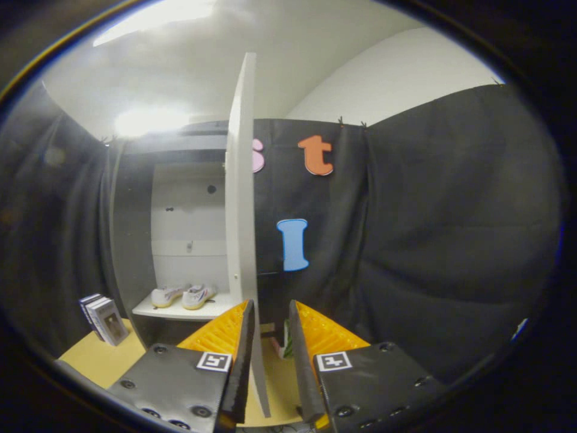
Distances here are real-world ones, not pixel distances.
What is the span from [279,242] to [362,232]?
1.616 ft

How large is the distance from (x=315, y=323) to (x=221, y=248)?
721 millimetres

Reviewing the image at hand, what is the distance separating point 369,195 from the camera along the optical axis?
1104mm

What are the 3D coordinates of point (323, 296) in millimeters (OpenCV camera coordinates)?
(209, 525, 1042)

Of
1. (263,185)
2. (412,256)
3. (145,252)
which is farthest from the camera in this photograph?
(263,185)

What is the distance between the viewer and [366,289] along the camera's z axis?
0.993 metres

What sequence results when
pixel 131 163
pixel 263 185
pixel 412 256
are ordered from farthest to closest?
pixel 263 185 → pixel 412 256 → pixel 131 163

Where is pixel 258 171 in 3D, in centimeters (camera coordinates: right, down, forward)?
(-15.5, -27.3, 101.0)

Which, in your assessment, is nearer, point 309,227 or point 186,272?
point 186,272

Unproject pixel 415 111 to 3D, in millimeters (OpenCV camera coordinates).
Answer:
(687, -648, 736)

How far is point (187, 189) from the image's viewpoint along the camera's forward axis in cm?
74.3

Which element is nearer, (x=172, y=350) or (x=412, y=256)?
(x=172, y=350)

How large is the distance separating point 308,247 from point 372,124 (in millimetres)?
1013

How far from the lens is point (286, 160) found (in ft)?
3.442

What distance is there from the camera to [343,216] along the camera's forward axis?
106.6cm

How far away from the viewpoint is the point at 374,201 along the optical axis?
1062 millimetres

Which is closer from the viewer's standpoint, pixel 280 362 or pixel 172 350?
pixel 172 350

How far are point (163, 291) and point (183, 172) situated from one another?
1.832 feet

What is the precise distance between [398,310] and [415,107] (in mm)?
1207

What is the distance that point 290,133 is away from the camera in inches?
42.35

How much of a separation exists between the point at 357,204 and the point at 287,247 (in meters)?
0.495

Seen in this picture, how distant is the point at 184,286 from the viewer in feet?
2.099

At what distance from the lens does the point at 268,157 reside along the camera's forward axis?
1031 mm
